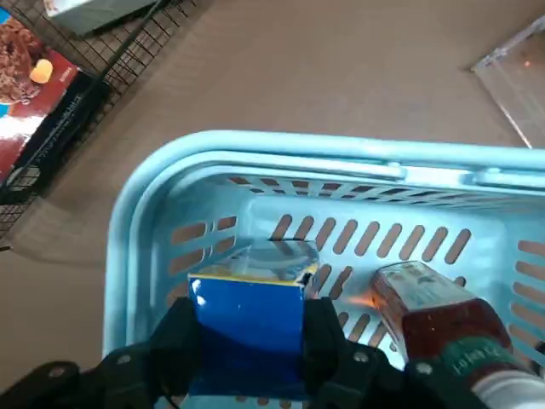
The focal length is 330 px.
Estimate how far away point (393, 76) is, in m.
0.32
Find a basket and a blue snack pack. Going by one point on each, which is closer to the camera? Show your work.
Basket: pixel (451, 213), depth ≈ 31.7 cm
Blue snack pack: pixel (249, 296), depth ≈ 12.2 cm
Compare the depths: 12.2 < 31.7
Answer: blue snack pack
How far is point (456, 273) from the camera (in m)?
0.32
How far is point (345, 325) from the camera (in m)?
0.33
